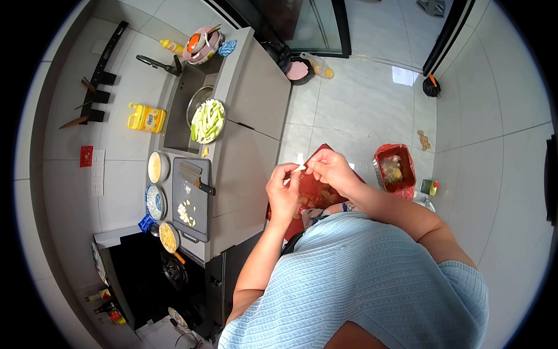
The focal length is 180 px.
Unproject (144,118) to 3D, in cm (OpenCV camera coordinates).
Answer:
(-79.7, -34.6, 71.3)

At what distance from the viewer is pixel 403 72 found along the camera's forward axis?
1.081 m

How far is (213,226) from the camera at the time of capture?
0.812 meters

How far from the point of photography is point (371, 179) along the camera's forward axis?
1279mm

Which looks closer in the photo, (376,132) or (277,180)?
(277,180)

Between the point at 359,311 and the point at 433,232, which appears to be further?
the point at 433,232

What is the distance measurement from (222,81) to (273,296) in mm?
836

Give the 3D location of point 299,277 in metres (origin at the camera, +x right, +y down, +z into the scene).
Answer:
(0.019, 0.153, 0.252)

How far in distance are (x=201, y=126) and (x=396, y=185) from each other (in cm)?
106.4

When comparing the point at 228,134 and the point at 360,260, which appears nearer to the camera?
the point at 360,260

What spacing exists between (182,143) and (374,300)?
122.6 centimetres

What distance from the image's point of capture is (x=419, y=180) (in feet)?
3.528

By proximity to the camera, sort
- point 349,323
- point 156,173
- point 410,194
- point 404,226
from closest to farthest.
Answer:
point 349,323 < point 404,226 < point 156,173 < point 410,194

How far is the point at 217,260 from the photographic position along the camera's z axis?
3.103 feet

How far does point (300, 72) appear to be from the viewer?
128.9cm

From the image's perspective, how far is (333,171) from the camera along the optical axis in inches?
13.82

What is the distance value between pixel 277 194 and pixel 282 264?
14.0cm

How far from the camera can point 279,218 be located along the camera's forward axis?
36.7cm

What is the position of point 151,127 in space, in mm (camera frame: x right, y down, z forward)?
(-791, -305, 778)

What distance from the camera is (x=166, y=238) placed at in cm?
78.3

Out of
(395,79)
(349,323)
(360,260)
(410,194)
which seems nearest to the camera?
(349,323)

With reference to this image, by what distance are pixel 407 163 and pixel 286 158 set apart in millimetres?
931

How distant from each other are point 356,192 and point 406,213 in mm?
115
